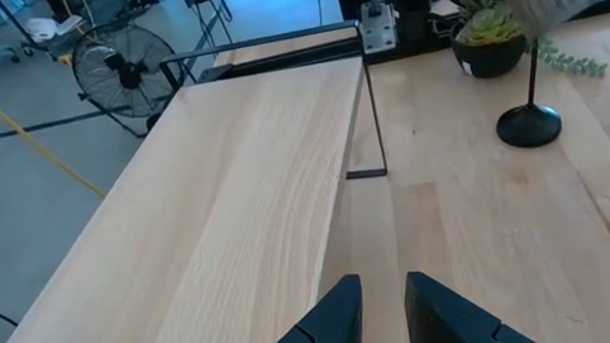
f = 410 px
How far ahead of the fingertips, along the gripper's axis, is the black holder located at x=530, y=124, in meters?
about 0.370 m
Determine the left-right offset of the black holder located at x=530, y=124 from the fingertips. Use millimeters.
right: 201 mm
